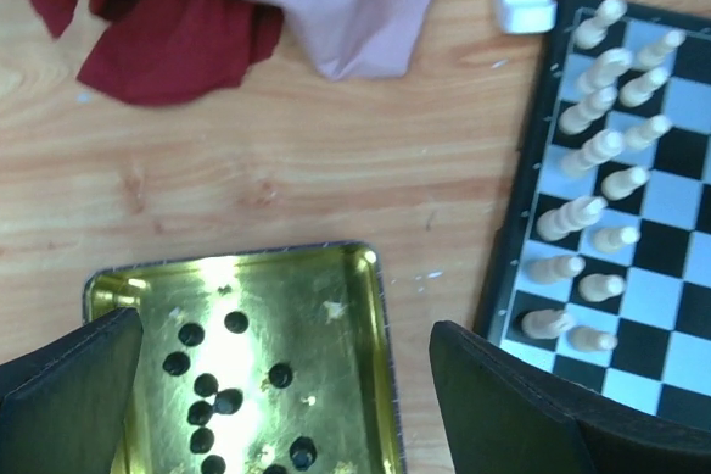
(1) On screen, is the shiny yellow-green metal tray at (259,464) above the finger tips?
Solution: no
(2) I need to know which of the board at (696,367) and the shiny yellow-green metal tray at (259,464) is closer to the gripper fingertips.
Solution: shiny yellow-green metal tray
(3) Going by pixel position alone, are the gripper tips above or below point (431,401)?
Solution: above
